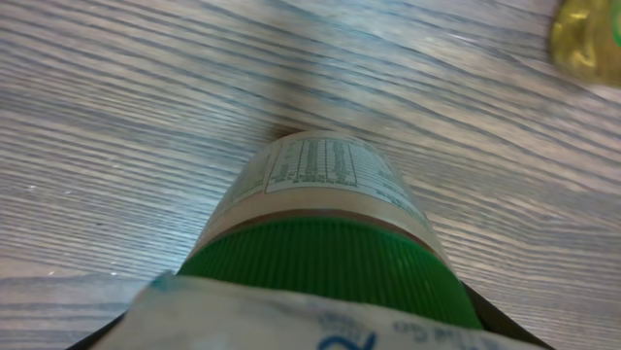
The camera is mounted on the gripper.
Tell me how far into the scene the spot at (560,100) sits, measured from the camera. 6.1 inches.
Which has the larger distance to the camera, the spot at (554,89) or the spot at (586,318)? The spot at (586,318).
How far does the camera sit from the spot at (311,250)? 2.4 inches.
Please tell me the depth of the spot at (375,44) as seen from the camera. 5.6 inches.
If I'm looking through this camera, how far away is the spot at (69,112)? 5.7 inches.
